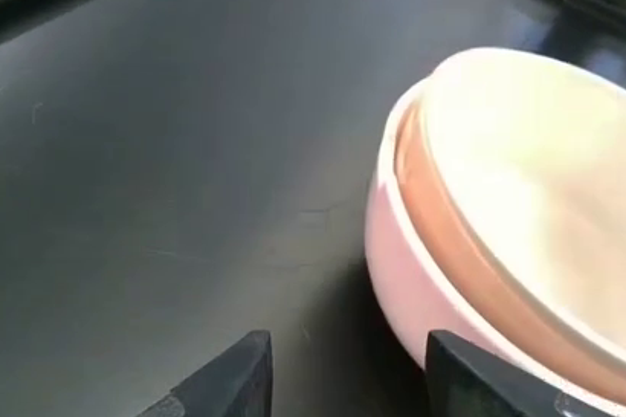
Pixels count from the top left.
1. Camera distance of the cream bowl seen at (559, 219)?
The depth is 0.255 metres.
2. What's the left-right separation from the fingertips to the cream bowl seen at (559, 219)?
It comes to 0.122 metres right.
